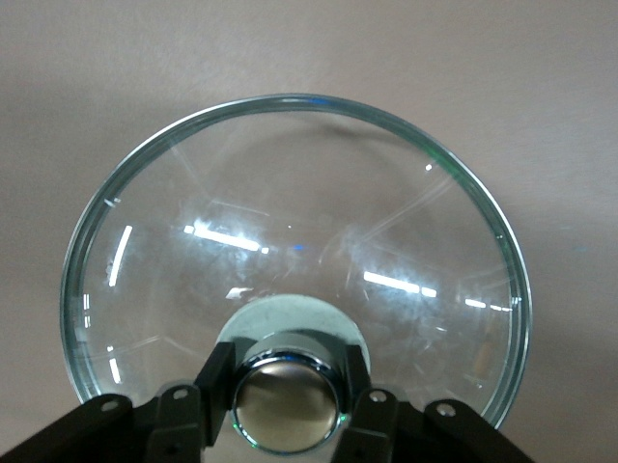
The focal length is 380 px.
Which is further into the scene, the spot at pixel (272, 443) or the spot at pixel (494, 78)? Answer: the spot at pixel (494, 78)
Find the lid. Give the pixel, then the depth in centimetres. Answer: (289, 242), 24.6 centimeters
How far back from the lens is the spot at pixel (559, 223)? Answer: ~23.5 centimeters
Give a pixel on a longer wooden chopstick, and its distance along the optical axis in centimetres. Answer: not found
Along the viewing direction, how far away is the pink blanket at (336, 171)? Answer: no pink blanket in this image
